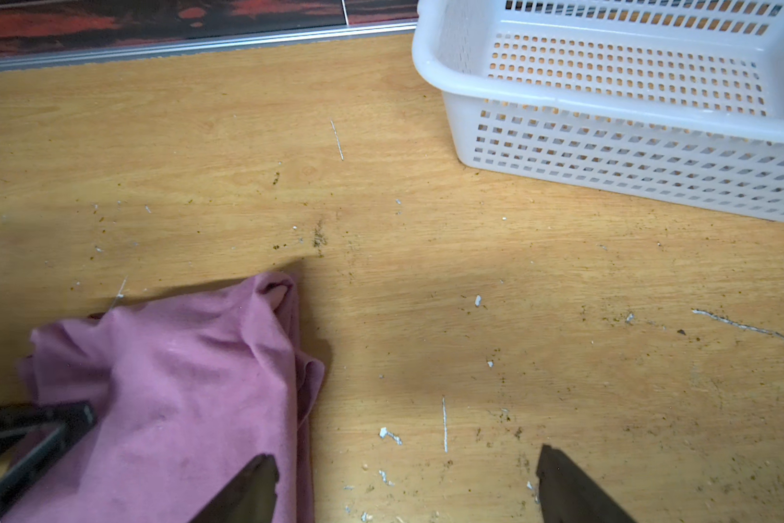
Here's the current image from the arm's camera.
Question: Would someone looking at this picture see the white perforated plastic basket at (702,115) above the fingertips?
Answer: Yes.

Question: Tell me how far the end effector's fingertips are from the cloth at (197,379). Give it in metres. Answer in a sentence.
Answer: The straight-line distance between the gripper tips and the cloth at (197,379) is 0.176 metres.

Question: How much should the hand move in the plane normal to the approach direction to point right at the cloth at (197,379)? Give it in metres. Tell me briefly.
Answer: You'd move 0.132 metres to the left and 0.058 metres down.

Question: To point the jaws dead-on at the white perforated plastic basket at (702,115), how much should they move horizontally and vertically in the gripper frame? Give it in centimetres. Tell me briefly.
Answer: Go 15.8 centimetres to the right and 8.8 centimetres up.

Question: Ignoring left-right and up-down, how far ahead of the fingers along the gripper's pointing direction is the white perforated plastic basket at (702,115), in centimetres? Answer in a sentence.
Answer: In the gripper's forward direction, the gap from the tips to the white perforated plastic basket at (702,115) measures 12.6 centimetres.

